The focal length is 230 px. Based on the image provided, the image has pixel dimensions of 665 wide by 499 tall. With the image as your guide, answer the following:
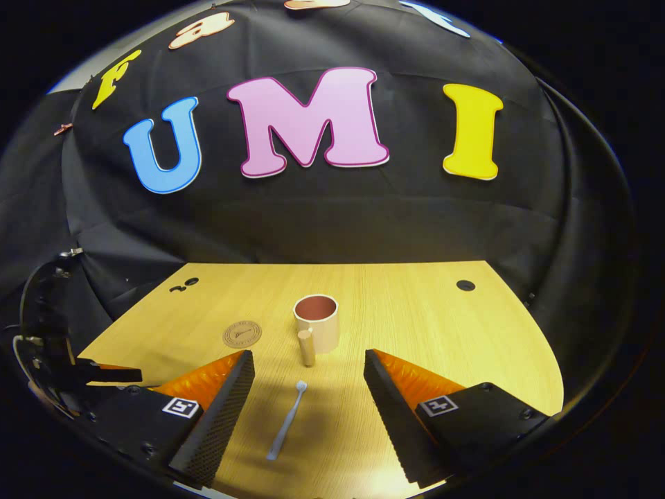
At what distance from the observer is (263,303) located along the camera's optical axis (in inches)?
20.72

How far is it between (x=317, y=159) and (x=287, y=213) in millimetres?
186

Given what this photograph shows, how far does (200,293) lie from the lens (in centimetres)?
58.1

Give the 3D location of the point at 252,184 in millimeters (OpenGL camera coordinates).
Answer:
(-203, 193, -531)

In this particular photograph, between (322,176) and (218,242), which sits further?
(218,242)

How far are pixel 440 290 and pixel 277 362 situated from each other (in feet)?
1.353

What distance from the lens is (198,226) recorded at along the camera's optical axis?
0.628m

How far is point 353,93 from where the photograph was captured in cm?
38.4

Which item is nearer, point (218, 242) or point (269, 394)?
point (269, 394)

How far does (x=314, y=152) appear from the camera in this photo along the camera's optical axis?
476 millimetres

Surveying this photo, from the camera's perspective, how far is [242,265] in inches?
29.46

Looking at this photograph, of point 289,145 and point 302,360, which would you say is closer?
point 302,360

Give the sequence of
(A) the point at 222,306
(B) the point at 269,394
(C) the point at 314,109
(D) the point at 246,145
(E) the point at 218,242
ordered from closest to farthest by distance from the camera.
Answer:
(B) the point at 269,394 < (C) the point at 314,109 < (D) the point at 246,145 < (A) the point at 222,306 < (E) the point at 218,242

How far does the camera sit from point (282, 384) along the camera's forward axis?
11.60 inches

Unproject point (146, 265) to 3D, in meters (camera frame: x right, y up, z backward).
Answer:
(-0.778, -0.069, -0.699)

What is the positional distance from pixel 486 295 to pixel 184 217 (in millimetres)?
907

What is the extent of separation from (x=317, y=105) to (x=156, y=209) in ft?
2.081

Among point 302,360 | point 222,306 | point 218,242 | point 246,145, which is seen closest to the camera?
point 302,360

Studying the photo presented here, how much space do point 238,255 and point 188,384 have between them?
672 millimetres

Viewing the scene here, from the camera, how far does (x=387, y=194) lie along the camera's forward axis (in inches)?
21.04

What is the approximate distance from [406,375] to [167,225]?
0.829 metres

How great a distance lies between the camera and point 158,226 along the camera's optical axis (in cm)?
62.5

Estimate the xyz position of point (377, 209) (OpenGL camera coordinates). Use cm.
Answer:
(11.9, 11.7, -56.4)
